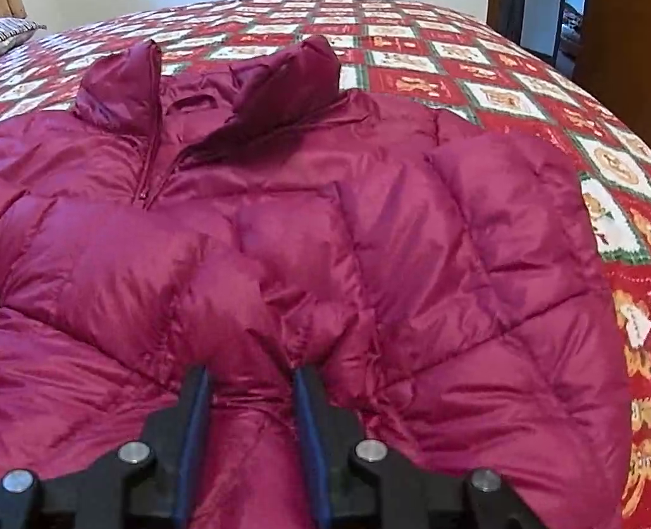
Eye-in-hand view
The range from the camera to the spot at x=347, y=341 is 12.1 centimetres.
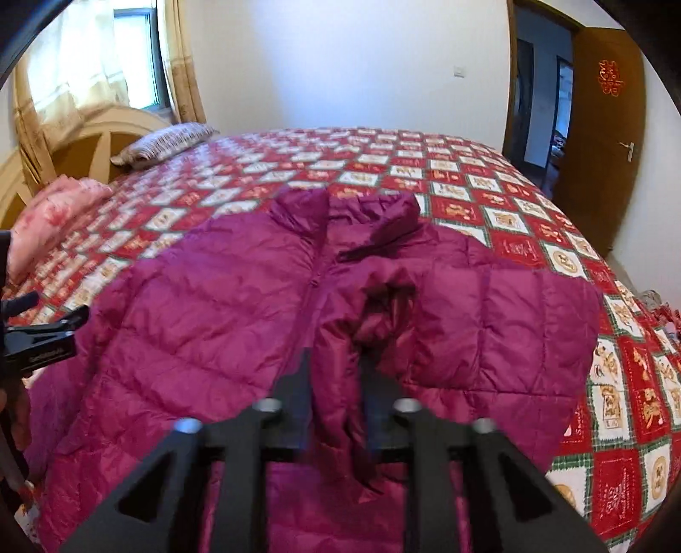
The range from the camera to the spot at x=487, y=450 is 4.9 centimetres.
